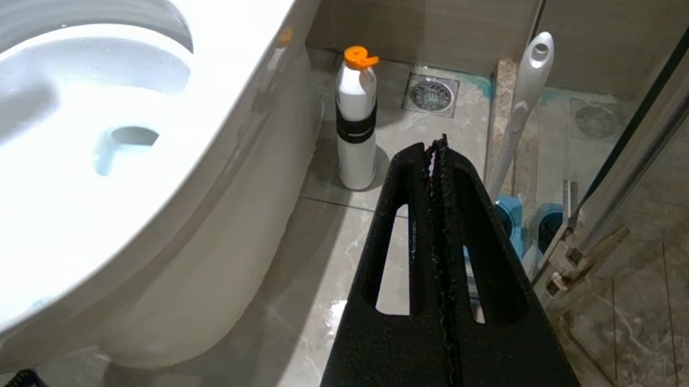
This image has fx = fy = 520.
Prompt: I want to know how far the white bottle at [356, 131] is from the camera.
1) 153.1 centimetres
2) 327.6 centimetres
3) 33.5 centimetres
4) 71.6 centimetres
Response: 4) 71.6 centimetres

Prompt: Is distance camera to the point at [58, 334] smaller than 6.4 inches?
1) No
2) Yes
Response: 1) No

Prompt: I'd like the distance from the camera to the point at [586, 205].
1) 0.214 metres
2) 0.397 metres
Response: 2) 0.397 metres

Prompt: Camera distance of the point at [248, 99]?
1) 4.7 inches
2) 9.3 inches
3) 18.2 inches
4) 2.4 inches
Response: 3) 18.2 inches

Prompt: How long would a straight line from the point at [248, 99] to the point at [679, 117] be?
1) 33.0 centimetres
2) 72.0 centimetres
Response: 1) 33.0 centimetres

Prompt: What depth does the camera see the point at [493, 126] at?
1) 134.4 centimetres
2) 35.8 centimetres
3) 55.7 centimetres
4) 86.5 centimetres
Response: 4) 86.5 centimetres

